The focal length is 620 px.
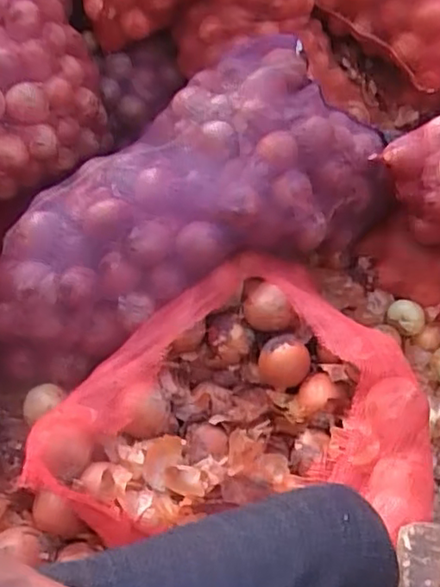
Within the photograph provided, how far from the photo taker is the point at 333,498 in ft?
1.560

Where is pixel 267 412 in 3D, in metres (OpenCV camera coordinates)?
(0.071, 0.180, 0.949)

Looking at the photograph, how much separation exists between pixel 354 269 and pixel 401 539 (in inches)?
31.96

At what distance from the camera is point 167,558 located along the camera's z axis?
1.546ft

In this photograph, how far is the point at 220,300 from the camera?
3.113 ft

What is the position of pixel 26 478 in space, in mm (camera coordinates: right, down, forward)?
(-249, 237, 797)

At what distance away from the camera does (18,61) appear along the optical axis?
1.179 metres

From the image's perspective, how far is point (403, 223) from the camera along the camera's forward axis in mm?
1207

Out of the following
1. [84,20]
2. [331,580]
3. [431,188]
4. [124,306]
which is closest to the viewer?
[331,580]

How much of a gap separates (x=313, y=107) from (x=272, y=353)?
0.524 meters

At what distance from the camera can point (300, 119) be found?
1164 mm

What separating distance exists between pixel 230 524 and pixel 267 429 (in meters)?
0.465

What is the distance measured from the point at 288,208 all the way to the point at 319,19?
1019mm

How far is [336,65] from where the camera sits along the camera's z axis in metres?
1.817

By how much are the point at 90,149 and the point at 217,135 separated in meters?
0.353

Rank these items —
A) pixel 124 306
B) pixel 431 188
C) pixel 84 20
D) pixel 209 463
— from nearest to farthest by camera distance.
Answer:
1. pixel 209 463
2. pixel 124 306
3. pixel 431 188
4. pixel 84 20

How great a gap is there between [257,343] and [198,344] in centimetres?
9.8

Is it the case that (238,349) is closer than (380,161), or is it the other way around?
(238,349)

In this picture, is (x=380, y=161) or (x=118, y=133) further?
(x=118, y=133)

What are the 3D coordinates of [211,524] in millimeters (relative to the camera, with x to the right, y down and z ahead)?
(-6, 176, 478)

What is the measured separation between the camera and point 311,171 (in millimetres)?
1124

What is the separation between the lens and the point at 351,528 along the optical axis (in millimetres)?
454
